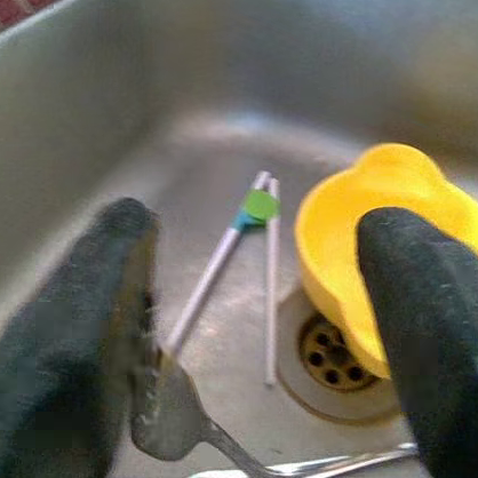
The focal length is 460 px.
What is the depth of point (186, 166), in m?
0.34
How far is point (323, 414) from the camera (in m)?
0.24
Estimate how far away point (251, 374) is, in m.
0.26
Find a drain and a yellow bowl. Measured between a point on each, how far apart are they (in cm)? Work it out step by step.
Drain: pixel (328, 361), depth ≈ 25.3 cm
Yellow bowl: pixel (392, 175), depth ≈ 27.4 cm
Gap in the image plane ≈ 11.4 cm
Depth gap = 27.4 - 25.3 = 2.1 cm
Total distance = √(gap in the image plane² + depth gap²) = √(11.4² + 2.1²) = 11.6 cm
